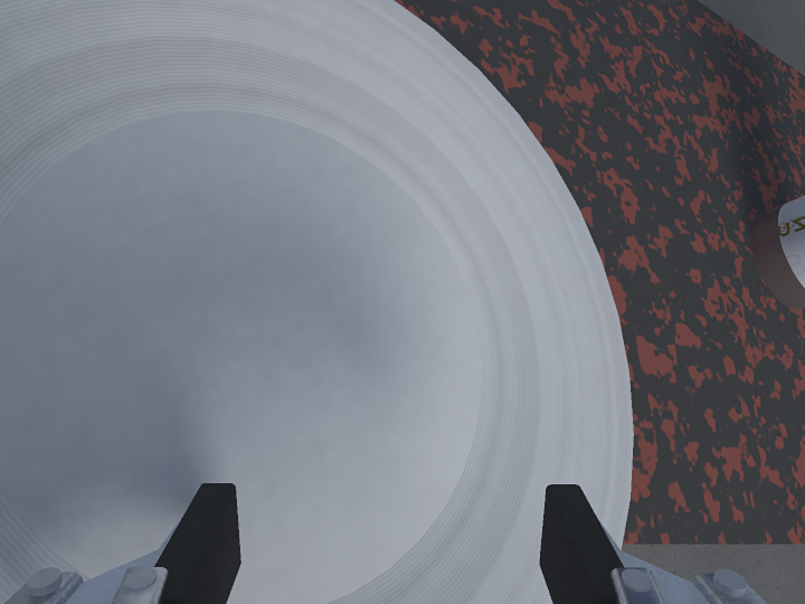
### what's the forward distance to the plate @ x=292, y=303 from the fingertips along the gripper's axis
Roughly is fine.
roughly 5 centimeters

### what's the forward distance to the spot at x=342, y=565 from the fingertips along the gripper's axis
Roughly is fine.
roughly 2 centimeters

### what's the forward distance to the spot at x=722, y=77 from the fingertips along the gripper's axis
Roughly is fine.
roughly 27 centimeters

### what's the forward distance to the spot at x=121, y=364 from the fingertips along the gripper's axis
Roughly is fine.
roughly 2 centimeters

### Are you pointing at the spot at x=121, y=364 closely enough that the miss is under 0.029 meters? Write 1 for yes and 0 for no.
0

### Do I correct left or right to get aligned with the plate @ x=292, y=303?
left

